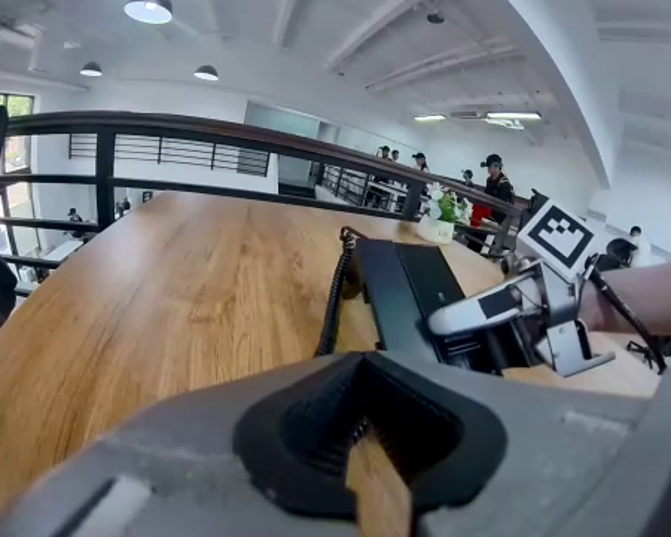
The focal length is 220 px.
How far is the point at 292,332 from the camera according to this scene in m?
0.26

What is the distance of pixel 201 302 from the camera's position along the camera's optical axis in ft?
0.87

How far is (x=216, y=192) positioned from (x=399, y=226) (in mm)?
698

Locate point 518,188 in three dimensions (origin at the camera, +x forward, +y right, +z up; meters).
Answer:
(3.961, 4.157, 1.717)

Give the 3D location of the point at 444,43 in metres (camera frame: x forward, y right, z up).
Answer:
(2.336, 1.746, 3.635)

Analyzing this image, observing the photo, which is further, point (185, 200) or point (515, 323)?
point (185, 200)

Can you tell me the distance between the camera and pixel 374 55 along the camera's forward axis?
3.33 m

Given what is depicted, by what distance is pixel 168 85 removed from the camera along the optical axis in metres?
3.79

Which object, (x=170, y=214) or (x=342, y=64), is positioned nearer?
(x=170, y=214)

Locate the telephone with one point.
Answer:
(417,284)

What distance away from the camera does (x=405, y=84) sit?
4.09m

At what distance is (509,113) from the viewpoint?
120.31 inches

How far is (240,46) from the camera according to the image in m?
3.57

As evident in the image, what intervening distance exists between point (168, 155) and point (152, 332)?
22.528ft

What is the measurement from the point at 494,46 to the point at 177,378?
4.48 metres

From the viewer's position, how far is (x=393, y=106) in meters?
5.02

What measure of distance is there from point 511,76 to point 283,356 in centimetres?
507.6

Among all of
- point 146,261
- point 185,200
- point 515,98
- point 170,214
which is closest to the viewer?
point 146,261
